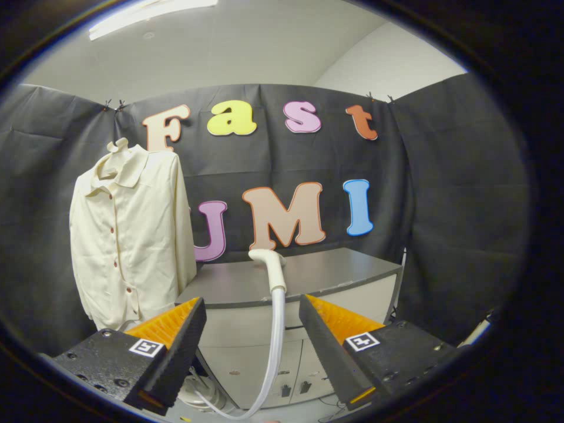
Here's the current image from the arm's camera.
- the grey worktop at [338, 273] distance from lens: 48 cm
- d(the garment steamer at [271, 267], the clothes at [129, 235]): 37 cm
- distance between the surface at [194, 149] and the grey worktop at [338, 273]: 83 cm
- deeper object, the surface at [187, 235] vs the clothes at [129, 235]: the surface at [187, 235]
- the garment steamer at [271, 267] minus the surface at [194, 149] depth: -32 cm
